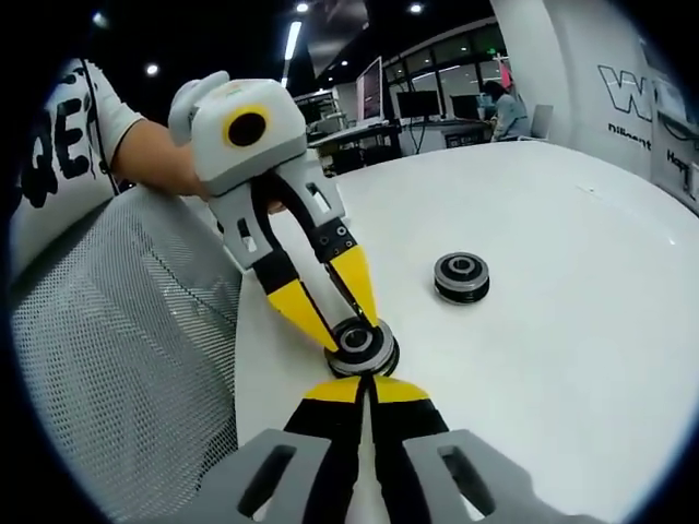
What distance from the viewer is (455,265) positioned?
0.536 ft

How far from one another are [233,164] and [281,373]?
5.20 inches

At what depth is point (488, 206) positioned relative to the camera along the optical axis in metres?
0.26

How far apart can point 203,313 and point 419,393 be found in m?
0.21

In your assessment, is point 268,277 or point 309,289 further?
point 309,289

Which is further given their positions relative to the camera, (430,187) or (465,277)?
(430,187)

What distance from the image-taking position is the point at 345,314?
0.17 metres

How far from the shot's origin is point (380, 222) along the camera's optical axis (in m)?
0.29

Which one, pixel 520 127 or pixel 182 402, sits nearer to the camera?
pixel 182 402

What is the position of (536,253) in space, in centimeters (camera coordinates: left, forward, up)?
(-16.6, 17.2, 1.4)

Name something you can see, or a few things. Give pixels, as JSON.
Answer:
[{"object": "rubber ring", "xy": [390, 352]}]

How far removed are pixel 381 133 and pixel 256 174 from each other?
735 millimetres

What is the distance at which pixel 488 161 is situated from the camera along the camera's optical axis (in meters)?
0.46

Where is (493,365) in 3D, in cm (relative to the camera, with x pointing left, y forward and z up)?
(-7.7, 11.0, -5.6)

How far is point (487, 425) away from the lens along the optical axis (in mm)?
83

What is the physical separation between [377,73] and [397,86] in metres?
4.02

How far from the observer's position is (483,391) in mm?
100

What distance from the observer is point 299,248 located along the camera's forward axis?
0.28 metres
